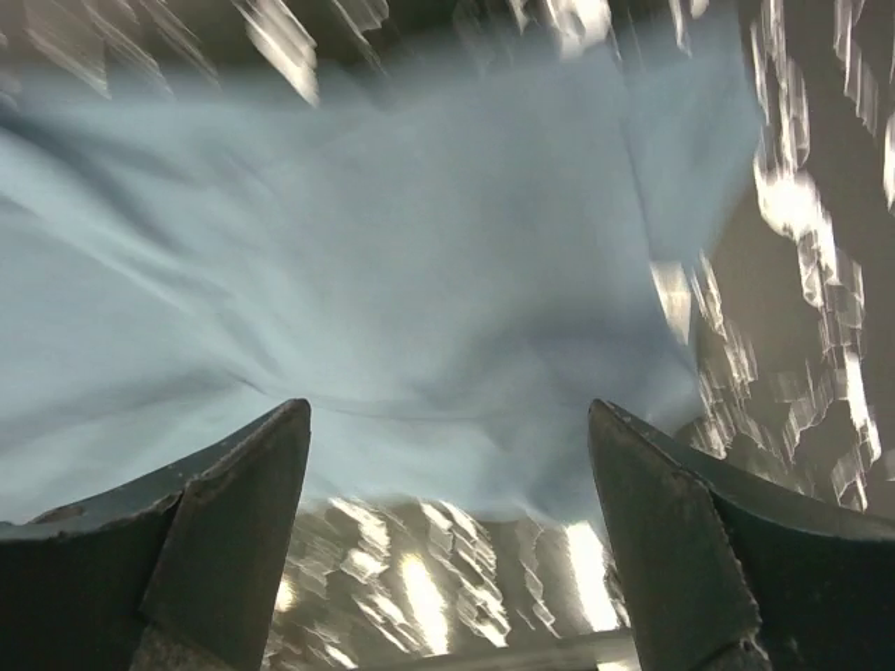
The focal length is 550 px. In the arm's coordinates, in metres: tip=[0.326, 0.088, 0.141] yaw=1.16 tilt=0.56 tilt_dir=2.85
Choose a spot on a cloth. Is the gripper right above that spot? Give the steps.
Cloth: pixel (421, 264)
Spot straight below the gripper: (469, 295)
Gap right in the image ≈ -0.024 m
Gap up in the image ≈ 0.016 m
Image right, in the arm's axes = (cos(yaw), sin(yaw)) = (cos(1.16), sin(1.16)) = (0.399, 0.917)
Image up, in the arm's axes = (-sin(yaw), cos(yaw)) = (-0.917, 0.399)
Move = gap right × image right + gap up × image up = -0.024 × (0.399, 0.917) + 0.016 × (-0.917, 0.399) = (-0.024, -0.016) m
New position = tip + move = (0.326, 0.088) + (-0.024, -0.016) = (0.302, 0.072) m
Length of the move = √((-0.024)² + (-0.016)²) = 0.029 m
Lined up (within 0.02 m)? 0.029 ≥ 0.02, so no
